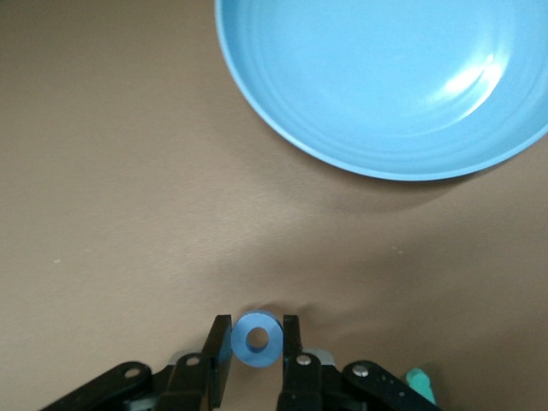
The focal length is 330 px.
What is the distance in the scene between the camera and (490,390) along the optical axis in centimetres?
17.3

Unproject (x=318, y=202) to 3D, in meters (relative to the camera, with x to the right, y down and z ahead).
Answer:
(0.024, -0.004, 0.188)

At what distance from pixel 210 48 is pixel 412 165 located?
0.14 meters

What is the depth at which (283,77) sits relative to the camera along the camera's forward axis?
0.19 meters

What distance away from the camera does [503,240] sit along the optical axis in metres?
0.18

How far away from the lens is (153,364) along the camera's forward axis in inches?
7.20

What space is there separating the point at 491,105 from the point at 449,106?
2.1 centimetres

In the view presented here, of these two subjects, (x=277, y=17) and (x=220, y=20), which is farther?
(x=277, y=17)

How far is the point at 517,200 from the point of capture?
18.2cm

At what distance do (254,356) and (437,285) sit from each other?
10.4 centimetres

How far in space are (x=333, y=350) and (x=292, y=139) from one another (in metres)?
0.12

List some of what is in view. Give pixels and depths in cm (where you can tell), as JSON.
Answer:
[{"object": "blue ring", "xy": [258, 340]}, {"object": "blue plate", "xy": [376, 78], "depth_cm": 18.9}]

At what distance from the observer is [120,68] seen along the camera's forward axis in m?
0.20

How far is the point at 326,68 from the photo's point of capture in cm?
19.0

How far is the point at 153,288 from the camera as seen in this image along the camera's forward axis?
0.19 m

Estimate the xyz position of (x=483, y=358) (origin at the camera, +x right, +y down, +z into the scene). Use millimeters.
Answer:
(110, 79, 175)
